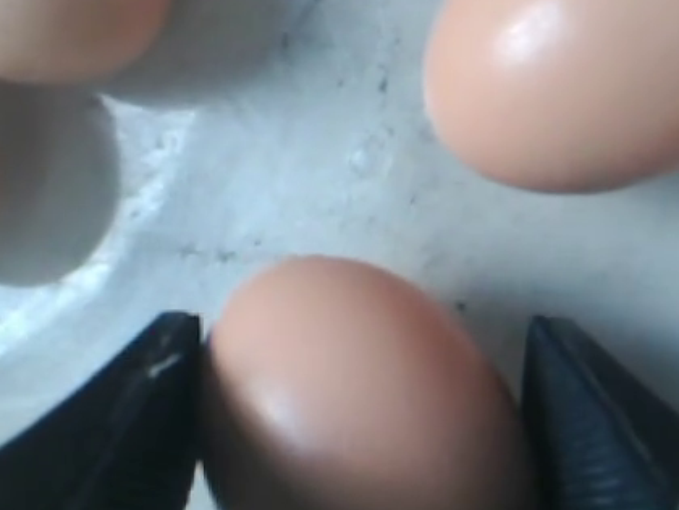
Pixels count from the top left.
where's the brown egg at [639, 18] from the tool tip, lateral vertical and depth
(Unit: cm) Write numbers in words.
Right three centimetres; up five centimetres; back one centimetre.

